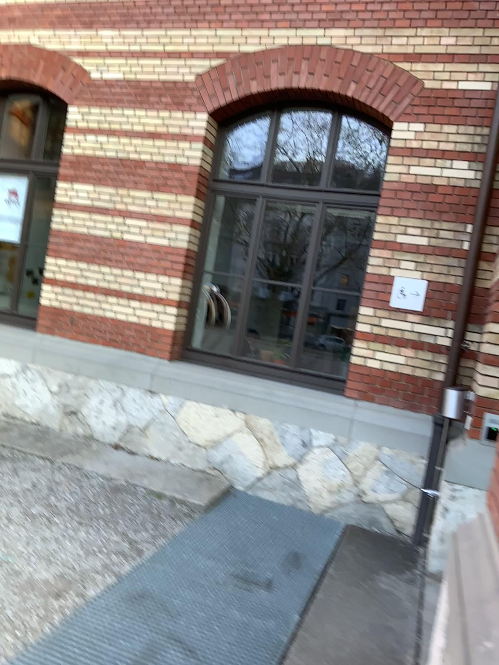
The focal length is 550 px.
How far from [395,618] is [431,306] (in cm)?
234

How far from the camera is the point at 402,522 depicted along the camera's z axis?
442 cm

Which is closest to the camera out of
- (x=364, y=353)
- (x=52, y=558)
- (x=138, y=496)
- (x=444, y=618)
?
(x=444, y=618)

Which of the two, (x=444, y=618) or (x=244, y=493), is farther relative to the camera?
(x=244, y=493)

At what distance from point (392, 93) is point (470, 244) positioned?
56.7 inches

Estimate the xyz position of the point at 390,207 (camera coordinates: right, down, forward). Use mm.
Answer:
(1180, -982, 4613)

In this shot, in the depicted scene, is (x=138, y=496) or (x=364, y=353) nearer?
(x=138, y=496)

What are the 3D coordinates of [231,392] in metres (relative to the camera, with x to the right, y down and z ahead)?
(-0.15, 0.60, 4.93)

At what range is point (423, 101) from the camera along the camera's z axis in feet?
14.9

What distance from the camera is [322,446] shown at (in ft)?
15.2

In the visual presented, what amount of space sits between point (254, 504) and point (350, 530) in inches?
32.2

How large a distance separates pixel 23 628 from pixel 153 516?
148cm

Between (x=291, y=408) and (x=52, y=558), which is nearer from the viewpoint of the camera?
(x=52, y=558)

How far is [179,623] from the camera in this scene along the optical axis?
2785 millimetres

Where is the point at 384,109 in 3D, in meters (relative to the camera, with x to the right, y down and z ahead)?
(1.15, -1.83, 4.68)

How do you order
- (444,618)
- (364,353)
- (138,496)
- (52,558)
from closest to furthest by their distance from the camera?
(444,618) → (52,558) → (138,496) → (364,353)

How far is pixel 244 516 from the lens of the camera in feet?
14.2

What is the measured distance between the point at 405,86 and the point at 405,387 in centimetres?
250

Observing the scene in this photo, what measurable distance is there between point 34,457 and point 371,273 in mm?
3250

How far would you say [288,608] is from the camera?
307 cm

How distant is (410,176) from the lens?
456cm

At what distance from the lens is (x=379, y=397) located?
15.1 feet

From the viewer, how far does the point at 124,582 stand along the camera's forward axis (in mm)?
3082
